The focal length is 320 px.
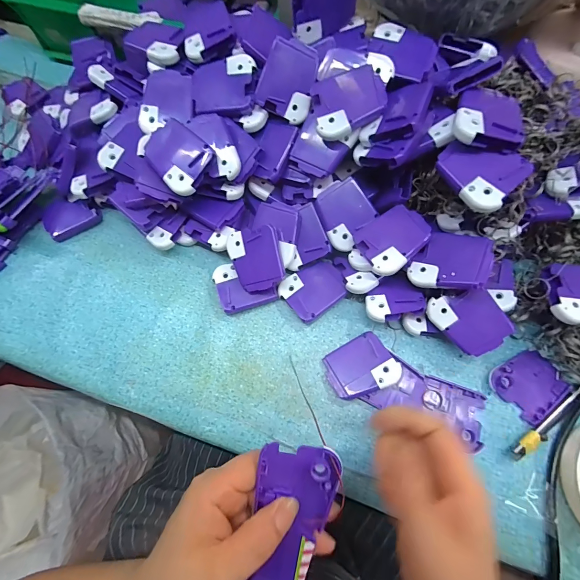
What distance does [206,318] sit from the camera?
1.070 ft

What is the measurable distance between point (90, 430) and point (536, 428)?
0.741m

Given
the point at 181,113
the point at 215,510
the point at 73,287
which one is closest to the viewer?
the point at 215,510

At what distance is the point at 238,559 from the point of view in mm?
180

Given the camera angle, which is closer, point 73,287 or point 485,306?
point 485,306

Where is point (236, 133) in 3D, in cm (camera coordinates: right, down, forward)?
(-5.2, -15.3, 30.7)

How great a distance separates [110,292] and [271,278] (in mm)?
178

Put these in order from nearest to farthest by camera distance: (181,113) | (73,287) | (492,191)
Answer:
(492,191) < (181,113) < (73,287)

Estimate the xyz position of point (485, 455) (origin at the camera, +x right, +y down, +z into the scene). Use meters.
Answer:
(0.171, 0.145, 0.277)

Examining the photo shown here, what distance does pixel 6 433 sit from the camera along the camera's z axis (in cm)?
65.1

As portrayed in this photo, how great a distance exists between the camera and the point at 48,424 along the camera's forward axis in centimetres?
58.9

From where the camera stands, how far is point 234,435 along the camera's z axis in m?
0.291

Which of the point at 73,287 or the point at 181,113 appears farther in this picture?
the point at 73,287

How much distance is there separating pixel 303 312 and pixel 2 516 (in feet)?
2.430

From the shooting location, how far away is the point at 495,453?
0.907 ft

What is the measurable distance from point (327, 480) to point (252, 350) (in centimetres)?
14.1

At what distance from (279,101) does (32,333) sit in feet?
1.117

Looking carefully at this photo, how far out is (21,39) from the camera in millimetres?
468

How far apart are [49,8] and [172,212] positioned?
32.2 centimetres

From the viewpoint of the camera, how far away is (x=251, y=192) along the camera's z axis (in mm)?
337

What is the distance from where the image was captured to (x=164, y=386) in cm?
30.6

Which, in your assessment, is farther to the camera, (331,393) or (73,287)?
(73,287)

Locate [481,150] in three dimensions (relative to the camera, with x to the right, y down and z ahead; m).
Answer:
(0.152, -0.111, 0.250)
